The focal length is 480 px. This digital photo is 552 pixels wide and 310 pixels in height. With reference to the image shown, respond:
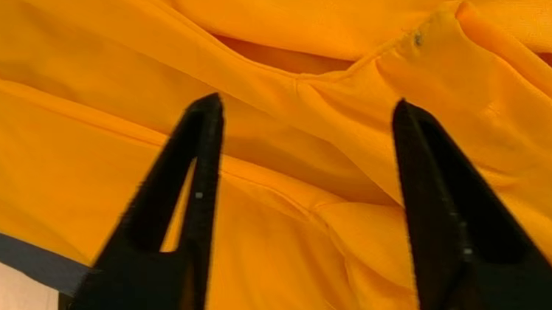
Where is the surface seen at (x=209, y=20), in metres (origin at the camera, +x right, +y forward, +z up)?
(-0.029, 0.204, 0.058)

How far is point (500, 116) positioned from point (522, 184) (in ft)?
0.086

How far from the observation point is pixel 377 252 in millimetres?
191

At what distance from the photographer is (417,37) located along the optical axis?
0.539ft

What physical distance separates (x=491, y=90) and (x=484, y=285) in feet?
0.356

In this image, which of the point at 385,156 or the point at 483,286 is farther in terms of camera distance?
the point at 385,156

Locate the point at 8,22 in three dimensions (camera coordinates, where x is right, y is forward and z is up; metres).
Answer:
(-0.147, 0.255, 0.073)

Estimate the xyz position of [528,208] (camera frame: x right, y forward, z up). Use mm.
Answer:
(90, 173, -19)

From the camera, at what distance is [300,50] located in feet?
0.640

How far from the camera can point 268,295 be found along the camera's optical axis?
22.8cm

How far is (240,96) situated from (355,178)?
60 mm

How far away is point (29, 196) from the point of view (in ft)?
0.885

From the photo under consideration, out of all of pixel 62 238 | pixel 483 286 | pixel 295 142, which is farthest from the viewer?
pixel 62 238

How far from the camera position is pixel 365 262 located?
193 mm

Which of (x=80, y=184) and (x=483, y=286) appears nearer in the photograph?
(x=483, y=286)

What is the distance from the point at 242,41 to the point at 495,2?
0.331 feet

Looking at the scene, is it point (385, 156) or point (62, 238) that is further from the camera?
point (62, 238)

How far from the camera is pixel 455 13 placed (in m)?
0.163

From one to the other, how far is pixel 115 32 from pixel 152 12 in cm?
2.6

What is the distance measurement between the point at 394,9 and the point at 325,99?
0.144 feet

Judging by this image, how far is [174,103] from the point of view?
23.1 cm

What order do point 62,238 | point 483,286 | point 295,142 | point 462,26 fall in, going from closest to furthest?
1. point 483,286
2. point 462,26
3. point 295,142
4. point 62,238

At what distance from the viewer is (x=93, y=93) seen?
0.814 ft
